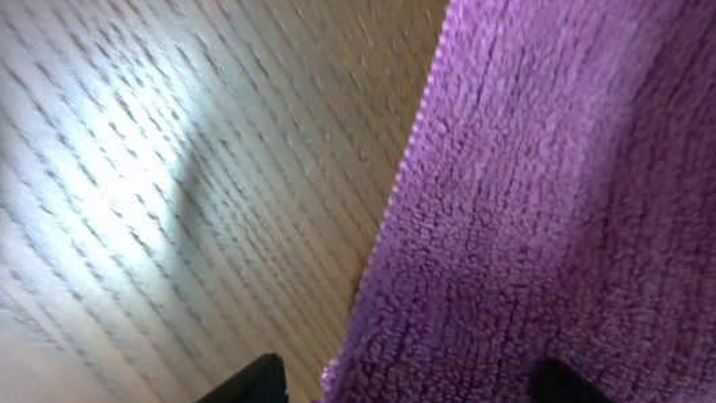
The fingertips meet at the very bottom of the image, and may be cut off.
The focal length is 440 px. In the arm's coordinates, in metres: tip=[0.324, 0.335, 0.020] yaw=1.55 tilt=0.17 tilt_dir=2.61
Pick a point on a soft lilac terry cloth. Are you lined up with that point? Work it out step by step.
Soft lilac terry cloth: at (611, 237)
Where the gripper would land: (397, 319)
Gap right in the image: about 0.049 m
Gap up in the image: about 0.029 m
Image right, in the arm's axes = (cos(yaw), sin(yaw)) = (cos(1.55), sin(1.55)) = (0.021, 1.000)
Image up, in the arm's axes = (-sin(yaw), cos(yaw)) = (-1.000, 0.021)
Move = gap right * image right + gap up * image up = 0.049 * (0.021, 1.000) + 0.029 * (-1.000, 0.021) = (-0.028, 0.050) m
Goal = tip + move = (0.324, 0.335) + (-0.028, 0.050) = (0.296, 0.385) m
Length of the move = sqrt((-0.028)^2 + 0.050^2) = 0.057 m
Lined up (within 0.02 m)? 0.057 >= 0.02, so no
